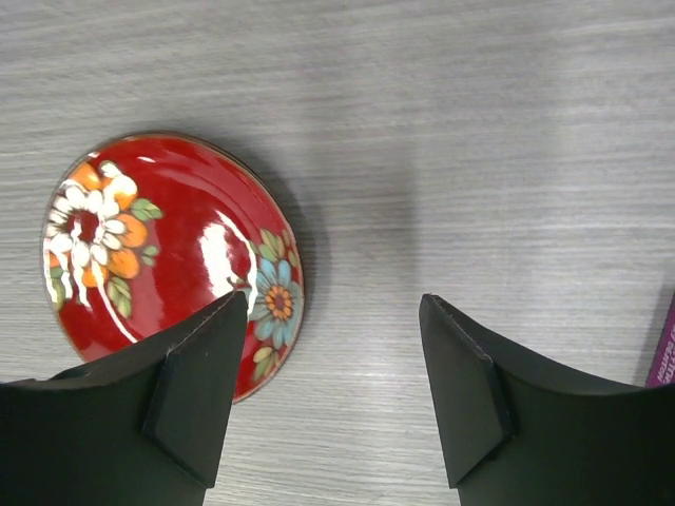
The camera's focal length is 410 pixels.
> I want the depth gap: how far behind the spot at 447,423 is the spot at 94,299? Answer in meters.
Around 0.128 m, I think.
> distance from camera to the spot at 42,474? Answer in meters.
Its depth is about 0.054 m.
> Please report the distance between the lens and the spot at 12,264. Answer in meters.
Depth: 0.264 m.
> What's the camera's distance to the spot at 214,197? Answer in meters.
The camera is 0.212 m from the spot at 214,197.
> I'd like to know the distance between the spot at 214,197 and the spot at 447,423. Answer in meters.
Estimated: 0.156 m.
> The spot at 12,264 to the spot at 35,106, how far? Answer in meters.
Looks like 0.102 m.
